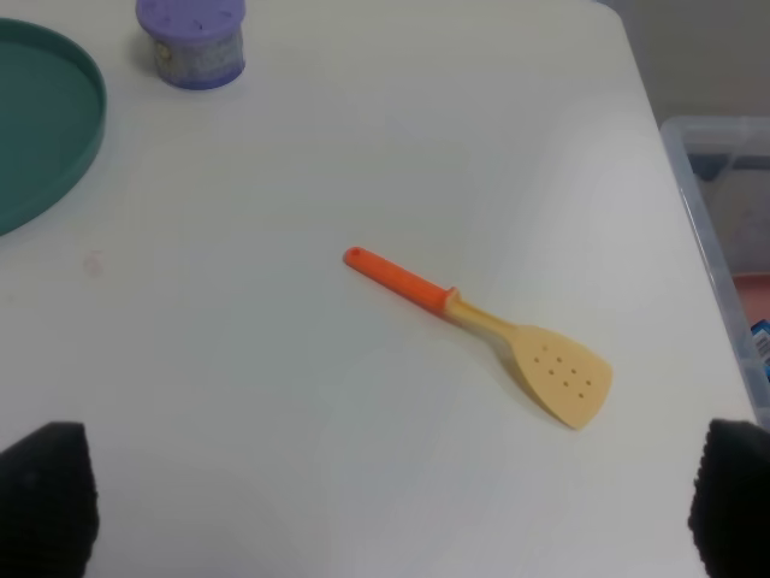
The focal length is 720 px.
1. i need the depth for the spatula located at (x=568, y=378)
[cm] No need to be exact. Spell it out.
Forty-one centimetres.
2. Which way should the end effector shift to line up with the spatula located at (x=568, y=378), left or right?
Right.
